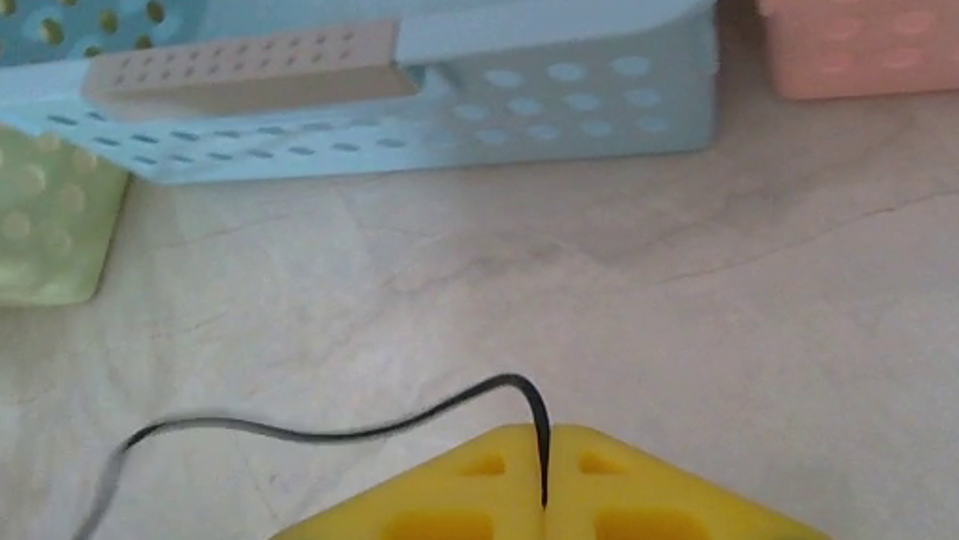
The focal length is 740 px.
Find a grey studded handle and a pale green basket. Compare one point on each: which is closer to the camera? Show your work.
Grey studded handle: at (335, 64), depth ≈ 14.6 cm
Pale green basket: at (29, 206), depth ≈ 22.5 cm
Depths: 14.6 < 22.5
Closer: grey studded handle
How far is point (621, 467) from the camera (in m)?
0.079
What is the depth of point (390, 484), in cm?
7.6
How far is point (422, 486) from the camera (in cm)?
7.5
